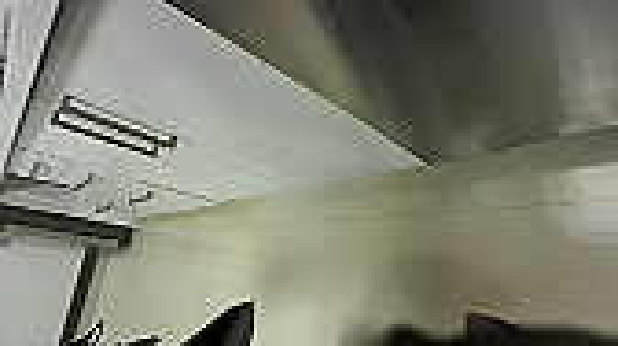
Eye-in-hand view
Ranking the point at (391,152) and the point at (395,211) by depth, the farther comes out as the point at (395,211).
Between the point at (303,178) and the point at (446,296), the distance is 20 inches.
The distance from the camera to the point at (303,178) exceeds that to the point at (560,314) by 16 inches.
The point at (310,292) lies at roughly 43 inches from the camera.
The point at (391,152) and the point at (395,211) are 9 inches apart.
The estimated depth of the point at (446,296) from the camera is 32 inches.
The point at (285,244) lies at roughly 50 inches from the camera.
